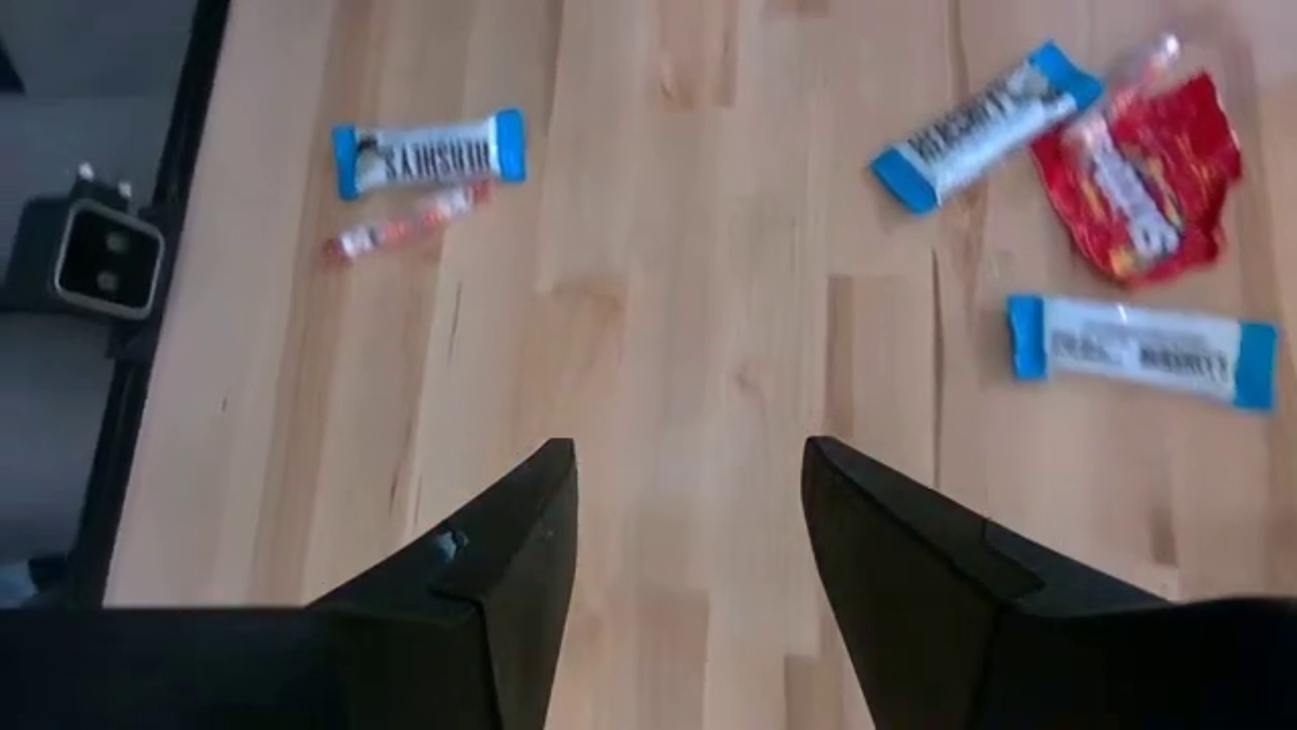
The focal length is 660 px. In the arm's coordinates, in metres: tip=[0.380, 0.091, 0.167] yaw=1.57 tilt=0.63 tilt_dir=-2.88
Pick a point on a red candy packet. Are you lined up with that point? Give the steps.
Red candy packet: pixel (1137, 185)
Where the gripper would land, going straight down: (743, 505)
Gap right in the picture ≈ 0.162 m
Gap up in the picture ≈ 0.125 m
Picture right, in the arm's axes = (cos(yaw), sin(yaw)) = (cos(1.57), sin(1.57)) = (0.001, 1.000)
Picture up, in the arm's axes = (-sin(yaw), cos(yaw)) = (-1.000, 0.001)
Move = gap right × picture right + gap up × picture up = 0.162 × (0.001, 1.000) + 0.125 × (-1.000, 0.001) = (-0.125, 0.162) m
Goal = tip + move = (0.380, 0.091) + (-0.125, 0.162) = (0.255, 0.253) m
Distance to move = √((-0.125)² + 0.162²) = 0.205 m
Lined up (within 0.02 m)? 0.205 ≥ 0.02, so no
